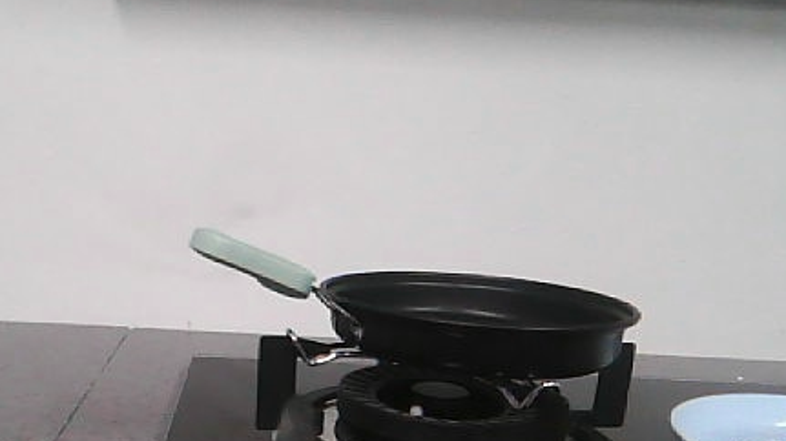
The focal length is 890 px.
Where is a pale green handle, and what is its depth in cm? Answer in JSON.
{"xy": [279, 276], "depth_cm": 42.7}
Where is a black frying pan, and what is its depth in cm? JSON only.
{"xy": [535, 345], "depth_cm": 40.5}
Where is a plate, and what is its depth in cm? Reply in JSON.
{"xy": [712, 423], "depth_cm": 53.2}
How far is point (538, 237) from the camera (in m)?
0.75
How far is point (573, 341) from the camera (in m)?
0.41
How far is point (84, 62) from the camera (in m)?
0.71
